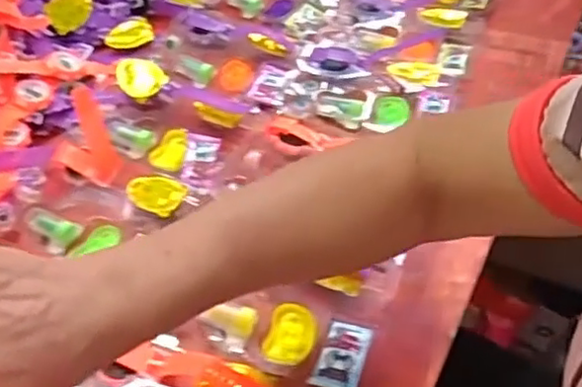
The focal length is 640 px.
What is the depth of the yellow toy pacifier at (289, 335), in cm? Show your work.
Opposite edges: (302, 305), (279, 366)
Physical size ≈ 4.7 cm
Size in the image = sqrt((302 - 279)^2 + (366 - 305)^2) = 65 px
Distance = focal length * physical size / size in the image = 640 * 4.7 / 65 = 46.3 cm
